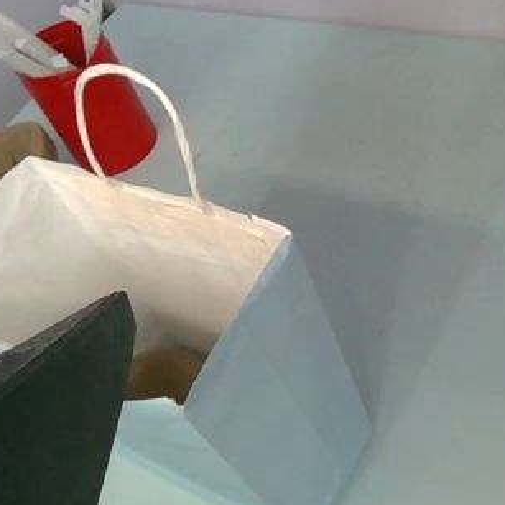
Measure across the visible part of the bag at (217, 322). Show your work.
Real span ≈ 31.8 cm
Edge pixels: (8, 172), (368, 431)
Span in the image = √((368 − 8)² + (431 − 172)²) = 443 px
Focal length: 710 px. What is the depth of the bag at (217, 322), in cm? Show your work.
Depth = focal length × real span / span in the image = 710 × 31.8 / 443 = 51.0 cm
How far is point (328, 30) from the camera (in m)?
0.947
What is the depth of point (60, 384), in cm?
10.9
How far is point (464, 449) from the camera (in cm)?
56.1
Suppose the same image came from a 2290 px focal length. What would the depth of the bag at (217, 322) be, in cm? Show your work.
Depth = focal length × real span / span in the image = 2290 × 31.8 / 443 = 164.4 cm
